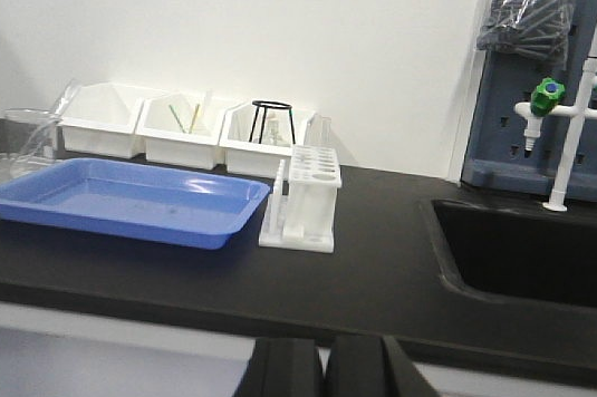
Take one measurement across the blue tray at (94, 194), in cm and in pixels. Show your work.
True size ≈ 32.9 cm
Edge pixels: (8, 182), (249, 217)
Size in pixels = √((249 - 8)² + (217 - 182)²) = 244 px
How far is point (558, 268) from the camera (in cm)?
105.8
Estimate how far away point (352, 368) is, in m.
0.11
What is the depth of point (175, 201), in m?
0.85
